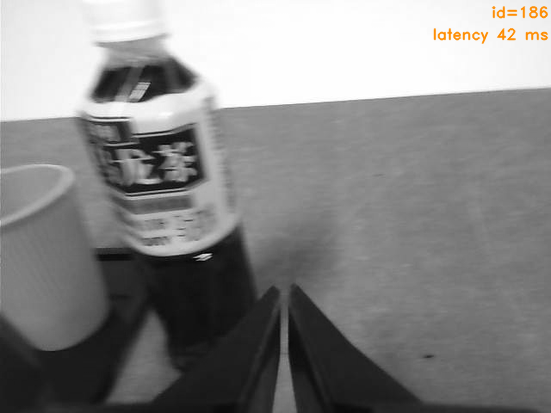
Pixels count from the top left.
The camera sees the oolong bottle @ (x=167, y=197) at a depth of 17.7 cm.
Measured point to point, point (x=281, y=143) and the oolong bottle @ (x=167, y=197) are 36.4 cm apart.
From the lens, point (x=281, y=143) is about 52.8 cm away.
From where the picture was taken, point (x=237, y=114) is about 65.0 cm away.
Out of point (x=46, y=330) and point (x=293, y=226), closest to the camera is point (x=46, y=330).
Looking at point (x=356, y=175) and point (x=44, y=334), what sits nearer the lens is point (x=44, y=334).
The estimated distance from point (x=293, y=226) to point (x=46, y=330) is 20.5 cm.
